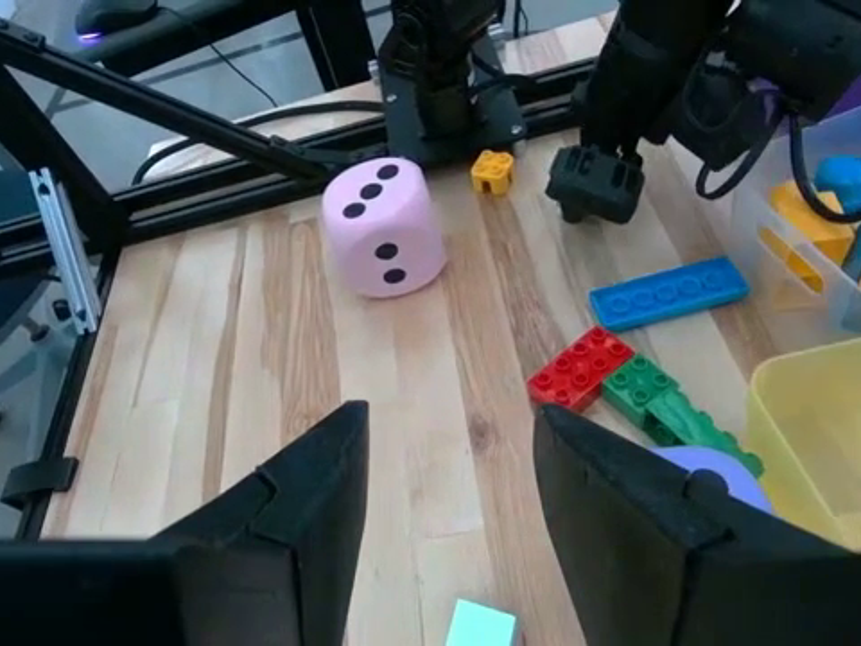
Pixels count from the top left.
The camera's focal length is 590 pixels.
- Looking from the pink die in the image, is the red block at pixel (567, 383) up or down?
[A] up
[B] down
- [B] down
- in this photo, which way does the pink die have to slide to end up at the red block at pixel (567, 383): right or left?
[A] right
[B] left
- [A] right
- To reach the pink die, which way would the blue block at pixel (668, 295) need to slide across the image, right or left?
[A] left
[B] right
- [A] left
